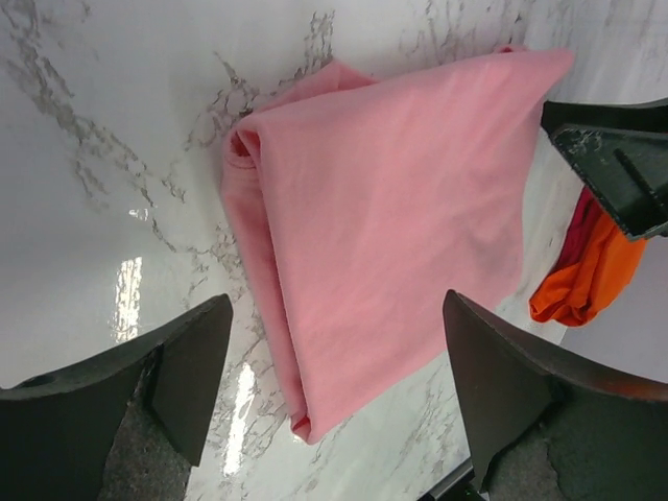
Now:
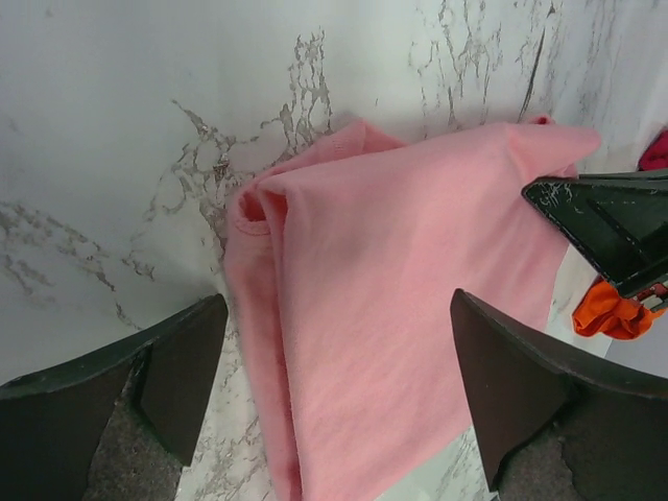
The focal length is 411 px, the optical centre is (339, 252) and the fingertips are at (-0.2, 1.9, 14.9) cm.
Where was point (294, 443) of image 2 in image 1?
[294, 353]
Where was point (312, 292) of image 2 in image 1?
[294, 221]
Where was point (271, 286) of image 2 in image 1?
[263, 215]
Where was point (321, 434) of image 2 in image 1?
[317, 346]
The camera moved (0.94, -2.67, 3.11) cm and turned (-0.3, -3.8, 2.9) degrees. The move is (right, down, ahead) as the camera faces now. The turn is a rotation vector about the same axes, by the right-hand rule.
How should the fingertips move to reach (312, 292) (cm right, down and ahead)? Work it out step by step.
Same point in image 1: (294, 221)
Lens distortion: small
Without the rotation = (294, 221) rotated by (0.3, 3.8, -2.9) degrees = (320, 221)
Shift in y = 221 − 292 = -71 px
Pixels from centre = 221 − 252 = -31 px
Depth = (focal length × move down − pixels from centre × move ahead) ÷ shift = (411 × (-2.67) − (-31) × 3.11) ÷ (-71) = (-1097.37 − (-96.41)) ÷ (-71) = -1000.96 ÷ (-71) = 14.1 cm
Right of the camera = (x − centre x) × depth ÷ focal length = (312 − 339) × 14.1 ÷ 411 = -0.9 cm
Down from the camera = (y − centre y) × depth ÷ focal length = (292 − 252) × 14.1 ÷ 411 = 1.4 cm
Offset = (right, down, depth) − fingertips = (-0.9, 1.4, 14.1) − (-0.2, 1.9, 14.9) = (-0.7, -0.5, -0.8) cm
Between the fingers? yes
